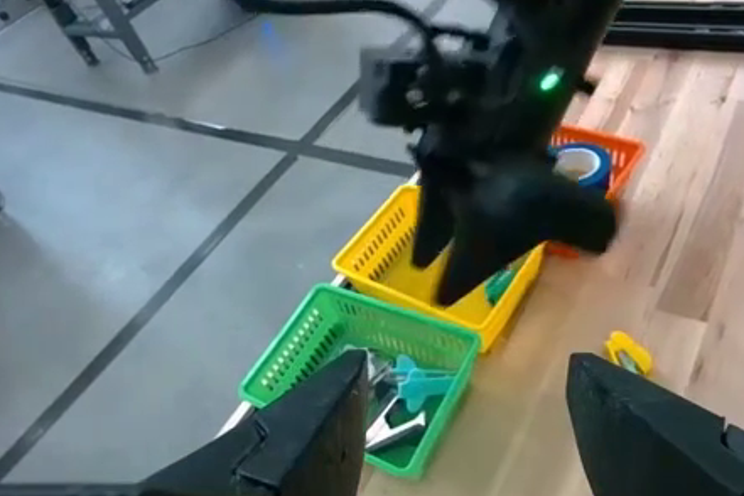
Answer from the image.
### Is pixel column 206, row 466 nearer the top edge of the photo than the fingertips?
No.

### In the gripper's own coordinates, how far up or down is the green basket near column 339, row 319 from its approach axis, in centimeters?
12.7 centimeters down.

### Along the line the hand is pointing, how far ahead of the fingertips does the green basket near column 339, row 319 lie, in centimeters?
33.5 centimeters.

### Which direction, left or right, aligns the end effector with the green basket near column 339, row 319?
Left.

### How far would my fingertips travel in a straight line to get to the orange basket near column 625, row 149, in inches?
17.2 inches.

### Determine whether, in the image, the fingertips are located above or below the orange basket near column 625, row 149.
Below.

